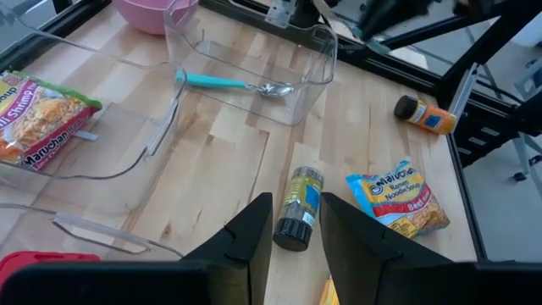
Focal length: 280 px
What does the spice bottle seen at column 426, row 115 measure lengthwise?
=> 12.4 cm
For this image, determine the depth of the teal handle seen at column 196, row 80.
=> 44.9 cm
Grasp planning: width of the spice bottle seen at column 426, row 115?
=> 4.6 cm
